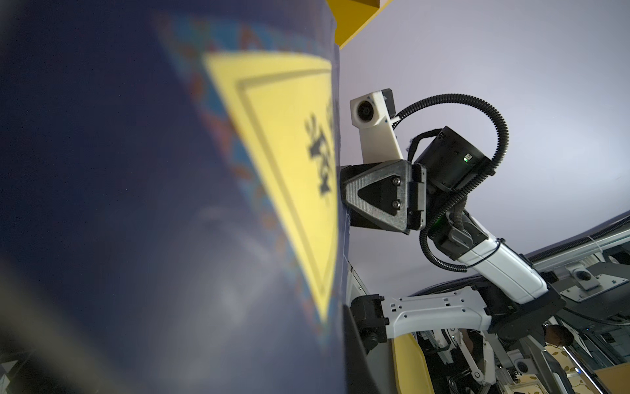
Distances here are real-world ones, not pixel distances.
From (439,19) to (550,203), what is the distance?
564mm

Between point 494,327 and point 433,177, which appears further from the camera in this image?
point 494,327

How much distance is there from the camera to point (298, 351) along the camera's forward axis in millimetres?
64

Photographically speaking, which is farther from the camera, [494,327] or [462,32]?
[462,32]

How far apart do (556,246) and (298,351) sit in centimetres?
88.7

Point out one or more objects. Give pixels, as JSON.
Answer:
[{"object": "navy cover", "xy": [136, 205]}]

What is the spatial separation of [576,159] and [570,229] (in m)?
0.193

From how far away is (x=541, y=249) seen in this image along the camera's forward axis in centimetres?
66.1

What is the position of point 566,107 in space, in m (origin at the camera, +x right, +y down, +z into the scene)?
(0.622, -0.204, 0.556)

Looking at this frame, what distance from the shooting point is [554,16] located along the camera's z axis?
515mm

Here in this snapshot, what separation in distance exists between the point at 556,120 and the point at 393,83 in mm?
424

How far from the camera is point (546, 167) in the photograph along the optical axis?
603mm

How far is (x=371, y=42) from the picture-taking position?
59.3 centimetres

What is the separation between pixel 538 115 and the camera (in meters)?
0.575

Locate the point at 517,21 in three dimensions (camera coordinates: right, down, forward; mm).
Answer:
(477, -388, 531)

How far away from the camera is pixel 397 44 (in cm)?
58.5

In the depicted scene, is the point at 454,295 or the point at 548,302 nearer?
the point at 548,302

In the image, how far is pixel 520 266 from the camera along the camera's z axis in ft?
1.143
